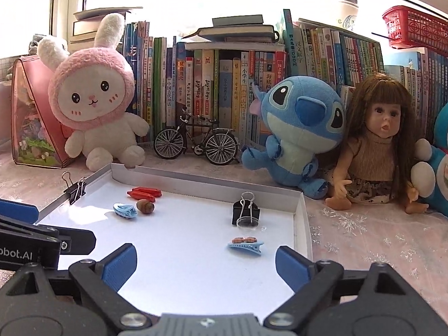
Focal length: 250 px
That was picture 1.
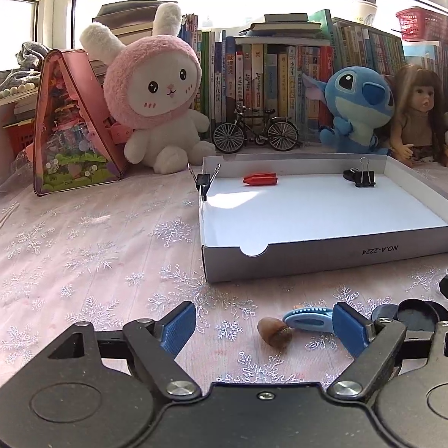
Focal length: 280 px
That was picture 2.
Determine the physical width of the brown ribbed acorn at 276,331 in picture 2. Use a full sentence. The brown ribbed acorn at 276,331 in picture 2 is approximately 23mm in width.
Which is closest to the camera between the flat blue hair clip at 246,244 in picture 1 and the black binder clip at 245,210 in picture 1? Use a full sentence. Between the flat blue hair clip at 246,244 in picture 1 and the black binder clip at 245,210 in picture 1, the one closer to the camera is the flat blue hair clip.
